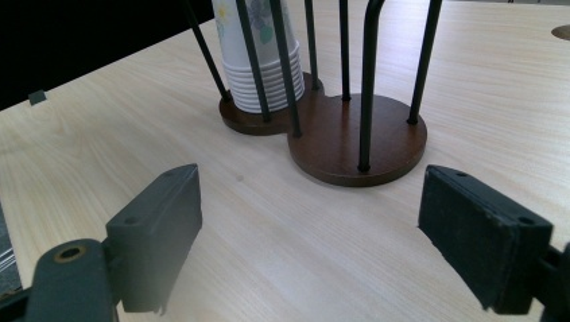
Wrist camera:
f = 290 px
Q: Given the spot at pixel (320,84) and the spot at pixel (346,121), return the one farther from the camera. Tell me briefly.
A: The spot at pixel (320,84), by depth.
Q: Estimate depth: the spot at pixel (442,42). (Unit: centimetres) Tell me briefly.
A: About 34.6 cm from the camera.
Q: how far away is the spot at pixel (543,37) from the camera in this shot
(Unit: centimetres) Tell me briefly.
A: 31.6 cm.
Q: Tell me how far into the scene the spot at pixel (410,225) sits, measured from the camera. (Unit: centimetres) Answer in a sentence.
A: The spot at pixel (410,225) sits about 17.5 cm away.
